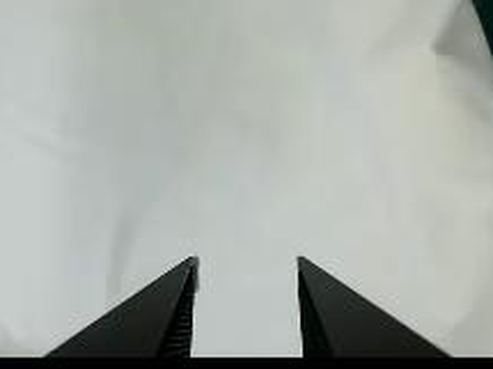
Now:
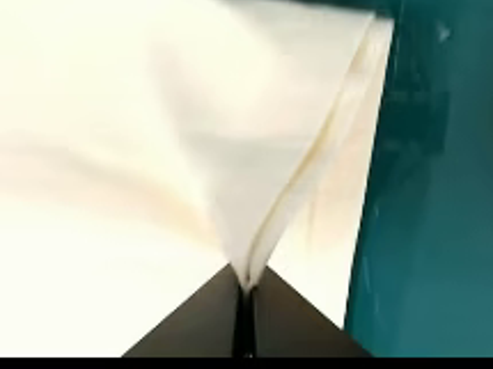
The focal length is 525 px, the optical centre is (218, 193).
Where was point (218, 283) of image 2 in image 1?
on the gripper
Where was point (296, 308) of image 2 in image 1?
on the gripper
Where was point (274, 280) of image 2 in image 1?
on the gripper
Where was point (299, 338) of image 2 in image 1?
on the gripper
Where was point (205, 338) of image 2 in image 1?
on the gripper
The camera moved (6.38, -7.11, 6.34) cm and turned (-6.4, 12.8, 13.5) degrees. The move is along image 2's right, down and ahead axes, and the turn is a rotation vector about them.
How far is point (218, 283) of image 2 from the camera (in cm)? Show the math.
Match in image 1: it moves with the camera, so can't triangulate
Estimated depth ≈ 14.3 cm
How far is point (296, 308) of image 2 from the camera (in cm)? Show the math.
Match in image 1: it moves with the camera, so can't triangulate
Estimated depth ≈ 12.8 cm
